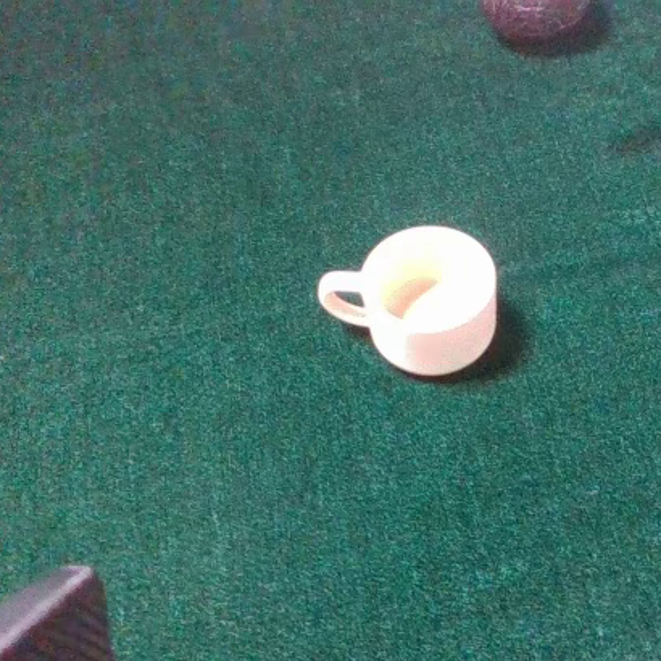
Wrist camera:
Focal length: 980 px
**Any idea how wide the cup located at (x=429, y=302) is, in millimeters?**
Looks like 65 mm.

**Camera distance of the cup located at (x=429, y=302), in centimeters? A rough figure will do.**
The camera is 44 cm from the cup located at (x=429, y=302).

